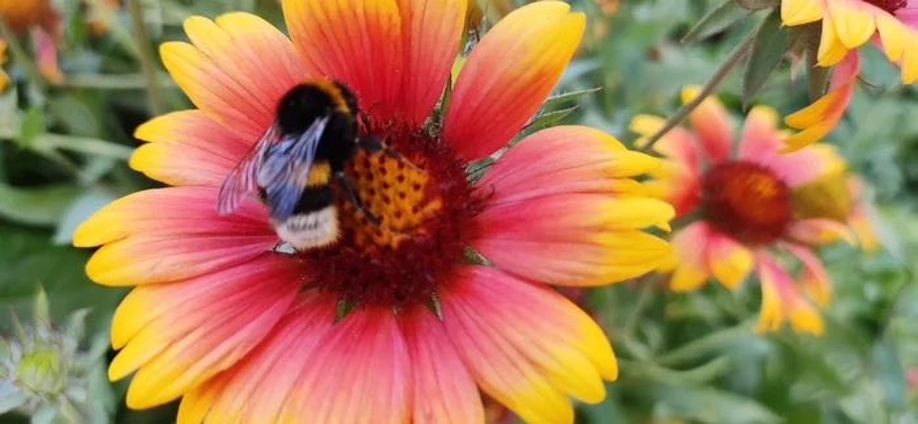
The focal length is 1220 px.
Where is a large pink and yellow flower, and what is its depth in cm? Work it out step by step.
Pixel: (744, 209)
Edge pixels: (683, 91), (817, 332)
Size in the image = √((817 − 683)² + (332 − 91)²) = 276 px
True size ≈ 4.5 cm
Depth = focal length × true size ÷ size in the image = 1220 × 4.5 ÷ 276 = 19.9 cm
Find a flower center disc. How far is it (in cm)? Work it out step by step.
Pixel: (403, 225)
Edge pixels: (353, 301), (446, 145)
Size in the image = √((446 − 353)² + (301 − 145)²) = 182 px
True size ≈ 2.1 cm
Depth = focal length × true size ÷ size in the image = 1220 × 2.1 ÷ 182 = 14.1 cm
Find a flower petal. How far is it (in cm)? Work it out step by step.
Pixel: (171, 235)
Edge pixels: (74, 243), (273, 230)
Size in the image = √((273 − 74)² + (243 − 230)²) = 199 px
True size ≈ 2.2 cm
Depth = focal length × true size ÷ size in the image = 1220 × 2.2 ÷ 199 = 13.5 cm
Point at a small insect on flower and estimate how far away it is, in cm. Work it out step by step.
Pixel: (304, 164)
Edge pixels: (274, 227), (342, 84)
Size in the image = √((342 − 274)² + (227 − 84)²) = 158 px
True size ≈ 1.7 cm
Depth = focal length × true size ÷ size in the image = 1220 × 1.7 ÷ 158 = 13.1 cm
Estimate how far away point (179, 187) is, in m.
0.138
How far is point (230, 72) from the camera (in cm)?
13.9
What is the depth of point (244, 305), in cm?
13.5
